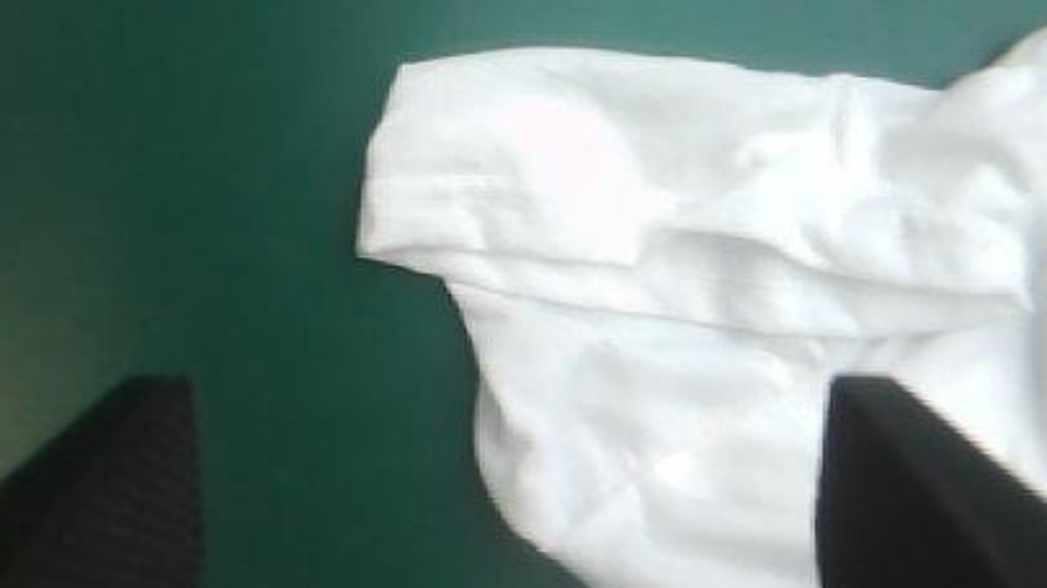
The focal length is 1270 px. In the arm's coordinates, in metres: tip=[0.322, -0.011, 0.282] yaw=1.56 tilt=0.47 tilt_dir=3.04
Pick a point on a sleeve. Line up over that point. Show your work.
Sleeve: at (591, 179)
Where the gripper would land: (477, 341)
Gap right in the image ≈ 0.031 m
Gap up in the image ≈ 0.041 m
Image right, in the arm's axes = (cos(yaw), sin(yaw)) = (cos(1.56), sin(1.56)) = (0.011, 1.000)
Image up, in the arm's axes = (-sin(yaw), cos(yaw)) = (-1.000, 0.011)
Move = gap right × image right + gap up × image up = 0.031 × (0.011, 1.000) + 0.041 × (-1.000, 0.011) = (-0.041, 0.031) m
Target = tip + move = (0.322, -0.011) + (-0.041, 0.031) = (0.281, 0.020) m
Distance to move = √((-0.041)² + 0.031²) = 0.051 m
Lined up to begin with (within 0.02 m)? 0.051 ≥ 0.02, so no
